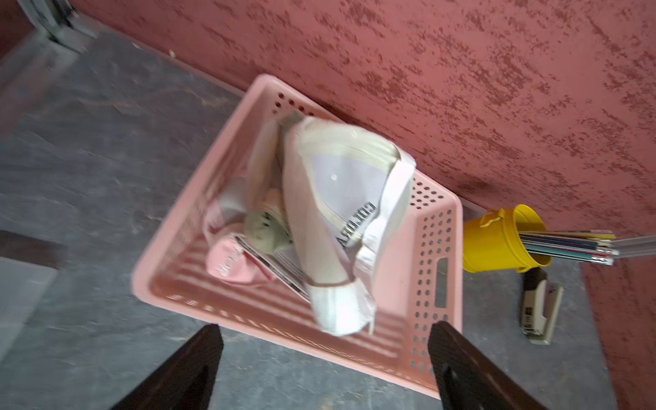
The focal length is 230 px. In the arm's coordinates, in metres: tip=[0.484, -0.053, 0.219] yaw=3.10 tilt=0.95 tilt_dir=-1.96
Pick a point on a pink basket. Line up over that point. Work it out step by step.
Pink basket: at (265, 312)
Spot straight below the gripper: (257, 318)
Offset right in the image ≈ 0.017 m
Offset up in the image ≈ 0.005 m
Image right, in the arm's axes = (cos(yaw), sin(yaw)) = (cos(3.10), sin(3.10)) = (-0.999, 0.042)
Image up, in the arm's axes = (-sin(yaw), cos(yaw)) = (-0.042, -0.999)
Move = offset right * image right + offset up * image up = 0.017 * (-0.999, 0.042) + 0.005 * (-0.042, -0.999) = (-0.017, -0.004) m
Target = tip + move = (0.484, -0.053) + (-0.017, -0.004) = (0.467, -0.057) m
Distance to move = sqrt((-0.017)^2 + (-0.004)^2) = 0.017 m
Lined up before the move (within 0.02 m)? 0.017 < 0.02, so yes
